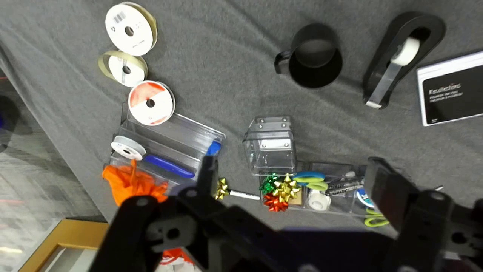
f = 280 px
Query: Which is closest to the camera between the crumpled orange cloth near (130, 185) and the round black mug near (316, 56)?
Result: the round black mug
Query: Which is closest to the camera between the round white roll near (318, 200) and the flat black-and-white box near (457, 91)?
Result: the flat black-and-white box
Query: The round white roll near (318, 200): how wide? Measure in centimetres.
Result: approximately 6.0 centimetres
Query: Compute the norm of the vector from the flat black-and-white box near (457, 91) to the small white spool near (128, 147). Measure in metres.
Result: approximately 0.702 metres
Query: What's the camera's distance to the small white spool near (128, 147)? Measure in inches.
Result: approximately 26.8 inches
